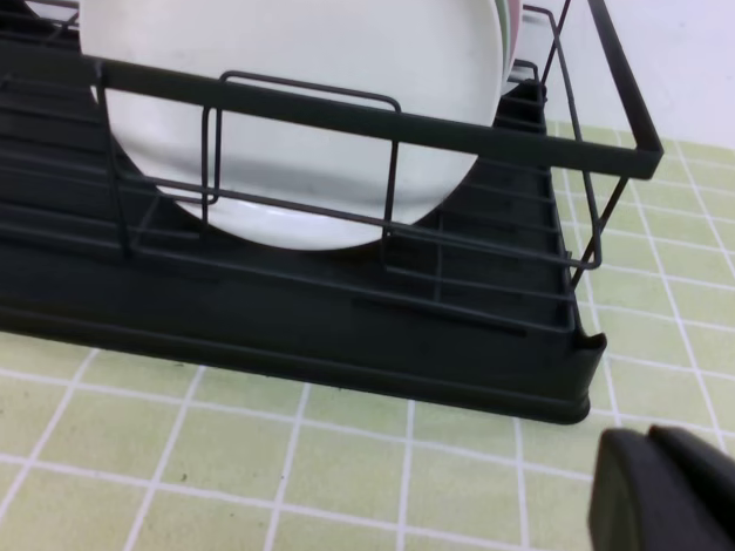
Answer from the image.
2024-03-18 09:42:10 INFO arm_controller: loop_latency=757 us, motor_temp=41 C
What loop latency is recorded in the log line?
757 us

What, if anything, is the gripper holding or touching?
The gripper does not appear to be holding or touching anything.

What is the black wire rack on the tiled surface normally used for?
Holding and drying dishes

How far is the plate near 297,62 from where the picture was taken in millimeters? Digits only.
341

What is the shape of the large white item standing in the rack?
Round and flat

What is the depth value of the surface at 239,181 in millimeters? Digits only.
377

Which is the more faraway one, the surface at 356,228 or the surface at 183,340?
surface at 356,228

